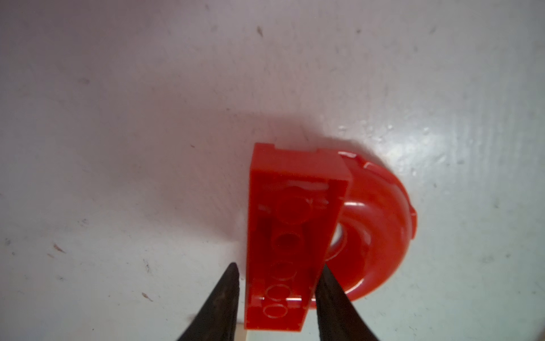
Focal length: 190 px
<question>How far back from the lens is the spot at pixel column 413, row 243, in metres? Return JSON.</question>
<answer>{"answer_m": 0.099}</answer>
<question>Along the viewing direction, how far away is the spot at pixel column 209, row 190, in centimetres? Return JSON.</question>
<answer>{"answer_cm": 9.4}</answer>
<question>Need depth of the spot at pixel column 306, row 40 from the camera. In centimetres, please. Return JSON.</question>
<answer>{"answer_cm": 6.3}</answer>
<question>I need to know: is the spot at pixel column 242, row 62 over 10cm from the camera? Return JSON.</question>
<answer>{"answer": false}</answer>
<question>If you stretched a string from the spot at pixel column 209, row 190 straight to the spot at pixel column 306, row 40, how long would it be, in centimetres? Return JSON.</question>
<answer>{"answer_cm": 7.2}</answer>
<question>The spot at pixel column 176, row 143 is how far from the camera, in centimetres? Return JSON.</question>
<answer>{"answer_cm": 8.3}</answer>
